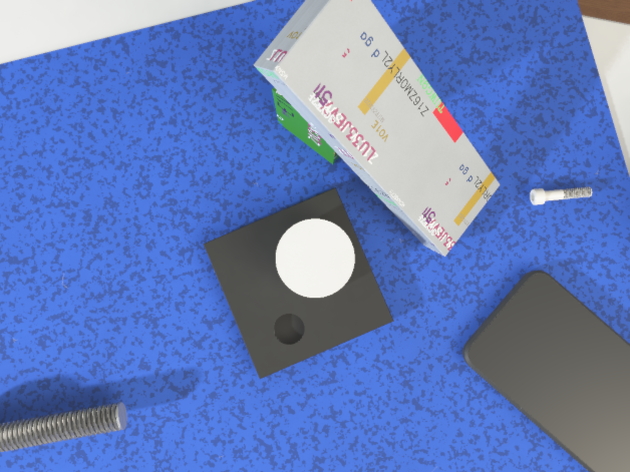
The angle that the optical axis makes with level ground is 86 degrees.
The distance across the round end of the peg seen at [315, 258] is 4.2 centimeters.
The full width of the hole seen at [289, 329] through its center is 1.8 centimeters.
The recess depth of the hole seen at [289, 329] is 0.5 centimeters.
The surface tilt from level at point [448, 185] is 41 degrees.
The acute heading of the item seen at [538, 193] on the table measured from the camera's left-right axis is 5 degrees.
